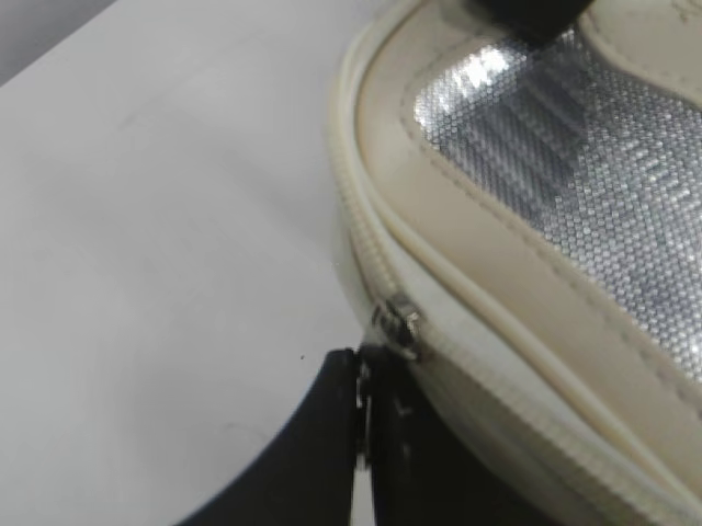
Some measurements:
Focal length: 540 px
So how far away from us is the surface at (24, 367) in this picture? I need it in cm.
24.8 centimetres

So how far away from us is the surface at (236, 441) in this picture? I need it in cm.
21.8 centimetres

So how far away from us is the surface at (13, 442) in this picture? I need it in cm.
23.3 centimetres

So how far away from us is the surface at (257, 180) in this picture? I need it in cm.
27.5 centimetres

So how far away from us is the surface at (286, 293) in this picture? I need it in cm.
24.4 centimetres

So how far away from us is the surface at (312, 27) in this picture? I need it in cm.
32.0 centimetres

